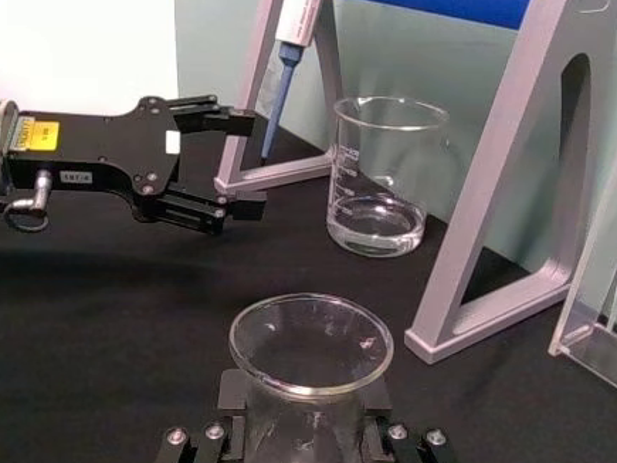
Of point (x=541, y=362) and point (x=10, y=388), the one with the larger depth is point (x=541, y=362).
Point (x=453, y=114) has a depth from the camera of 20.1 inches.
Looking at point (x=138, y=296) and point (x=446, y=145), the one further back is point (x=446, y=145).
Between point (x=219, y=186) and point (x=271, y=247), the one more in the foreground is point (x=271, y=247).
